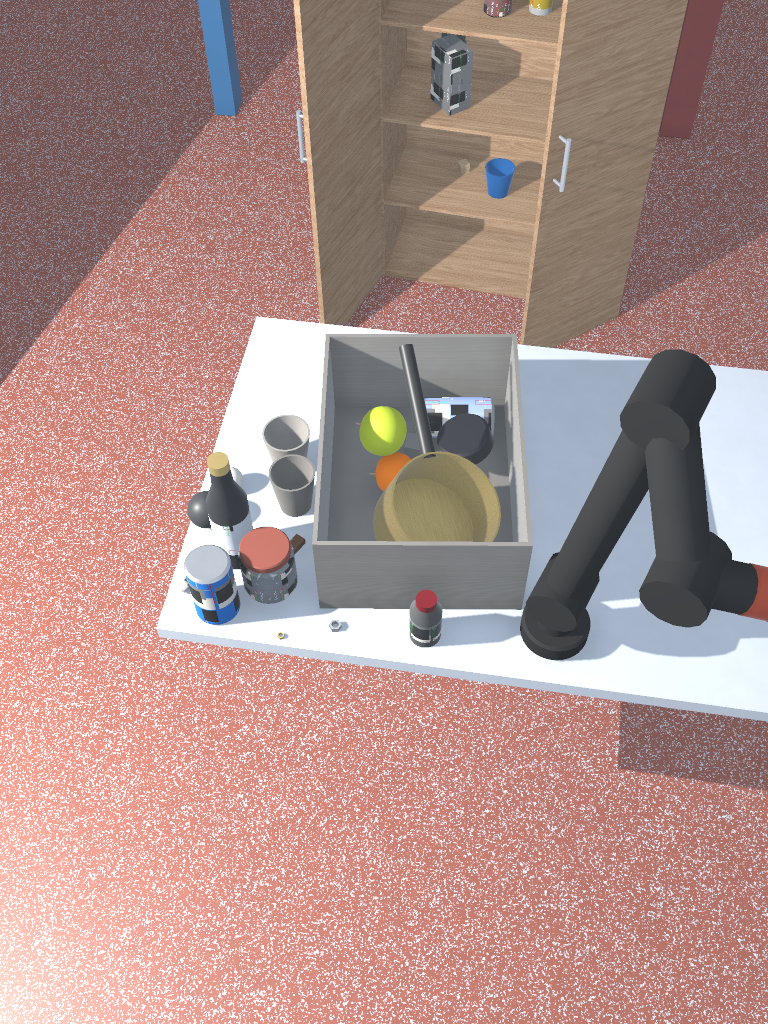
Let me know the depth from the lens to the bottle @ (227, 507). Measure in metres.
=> About 1.54 m.
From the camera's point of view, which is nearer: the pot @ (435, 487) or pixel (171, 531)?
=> The nearer one is the pot @ (435, 487).
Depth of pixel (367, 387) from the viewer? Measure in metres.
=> Maybe 1.81 m.
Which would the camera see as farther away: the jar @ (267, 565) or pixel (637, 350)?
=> I think pixel (637, 350).
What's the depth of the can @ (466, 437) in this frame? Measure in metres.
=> About 1.70 m from the camera.
